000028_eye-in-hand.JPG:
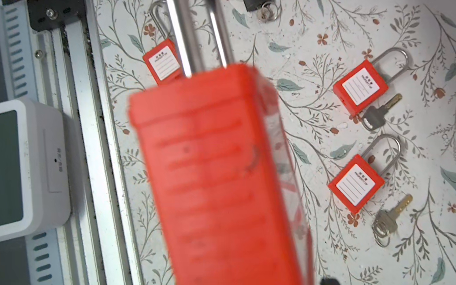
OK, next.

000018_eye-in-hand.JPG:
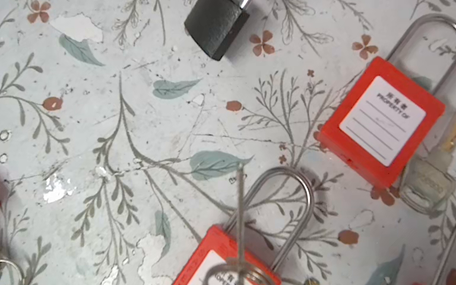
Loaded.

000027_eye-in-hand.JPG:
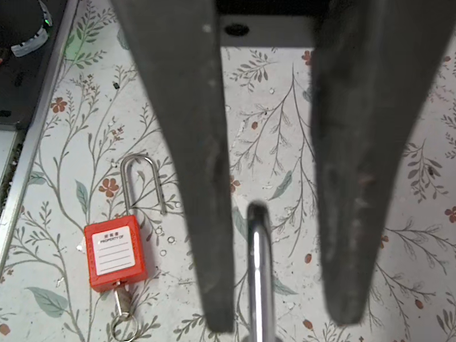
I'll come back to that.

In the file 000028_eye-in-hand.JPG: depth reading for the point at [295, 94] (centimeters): 33.1
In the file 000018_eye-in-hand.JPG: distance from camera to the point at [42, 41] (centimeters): 23.0
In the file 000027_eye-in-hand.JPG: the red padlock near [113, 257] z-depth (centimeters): 29.4
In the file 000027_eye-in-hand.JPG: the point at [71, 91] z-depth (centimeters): 37.9
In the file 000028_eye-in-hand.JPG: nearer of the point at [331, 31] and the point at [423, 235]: point at [423, 235]
